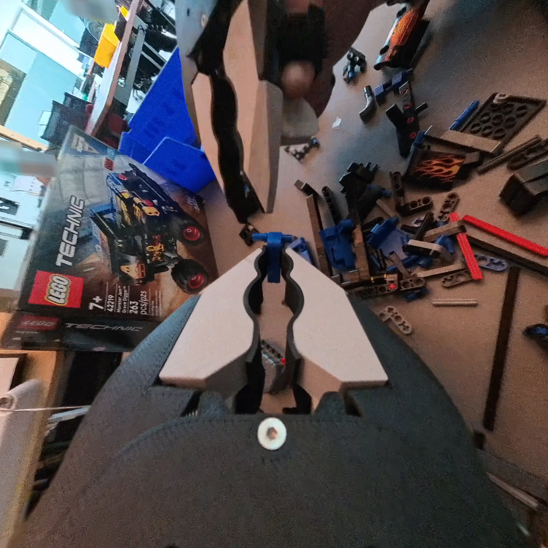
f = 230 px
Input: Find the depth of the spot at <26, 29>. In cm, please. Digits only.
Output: 419.4
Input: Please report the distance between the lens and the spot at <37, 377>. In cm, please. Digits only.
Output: 20.9
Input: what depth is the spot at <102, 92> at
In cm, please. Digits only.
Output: 193.6
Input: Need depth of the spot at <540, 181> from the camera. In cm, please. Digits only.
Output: 12.6
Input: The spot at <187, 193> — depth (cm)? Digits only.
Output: 39.6
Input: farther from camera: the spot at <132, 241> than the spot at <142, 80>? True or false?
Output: false
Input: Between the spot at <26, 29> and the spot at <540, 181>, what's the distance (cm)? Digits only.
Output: 759.7
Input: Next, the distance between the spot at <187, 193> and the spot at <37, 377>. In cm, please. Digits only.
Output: 30.6
